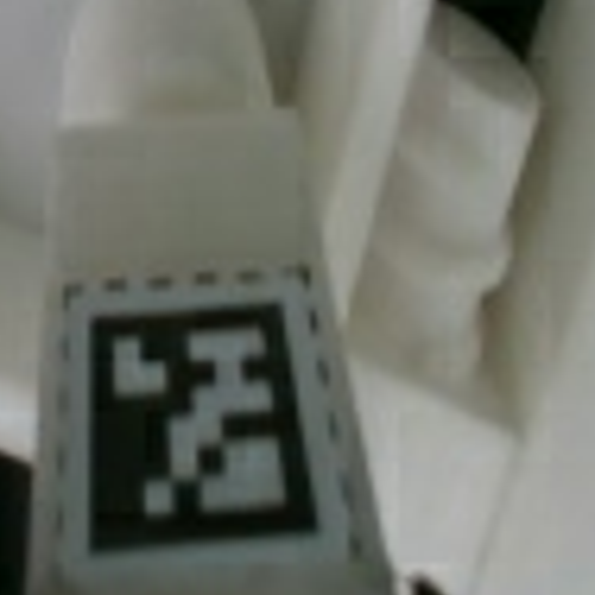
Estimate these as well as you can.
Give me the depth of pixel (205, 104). roughly 0.13 m
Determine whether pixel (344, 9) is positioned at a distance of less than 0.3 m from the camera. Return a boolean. true
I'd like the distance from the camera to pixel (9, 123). roughly 0.15 m
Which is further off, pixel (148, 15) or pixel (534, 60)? pixel (534, 60)
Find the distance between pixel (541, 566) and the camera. roughly 0.16 m
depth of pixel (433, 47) roughly 0.15 m
